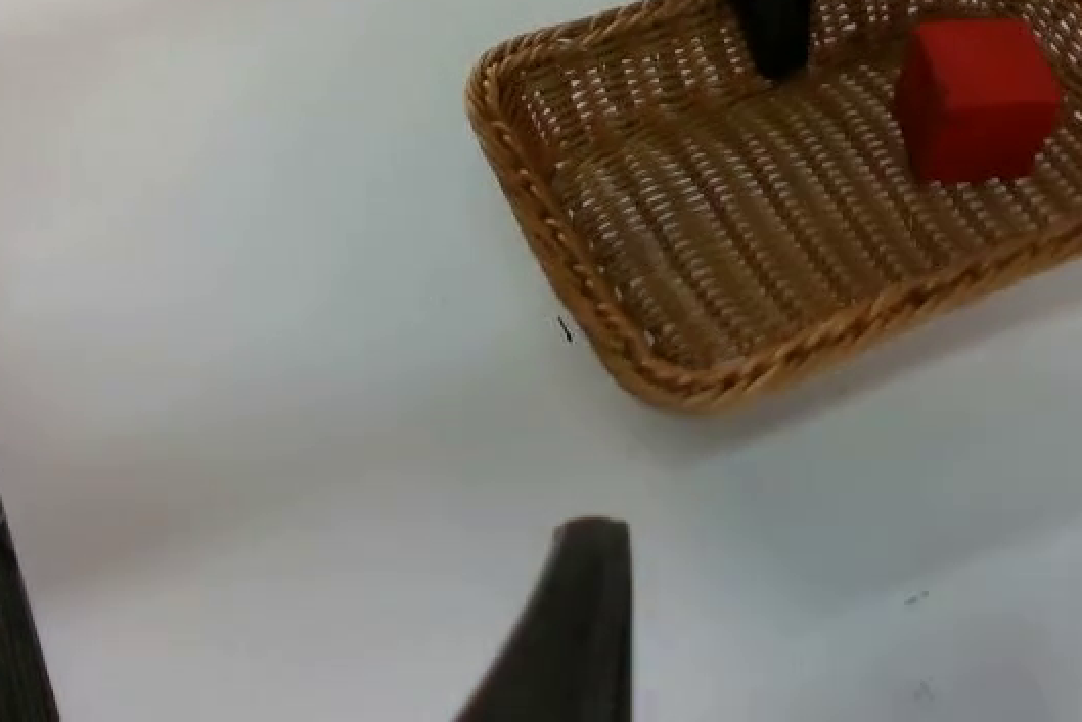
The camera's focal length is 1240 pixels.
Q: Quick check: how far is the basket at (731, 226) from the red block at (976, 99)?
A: 0.125 m.
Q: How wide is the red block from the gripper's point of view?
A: 0.081 m.
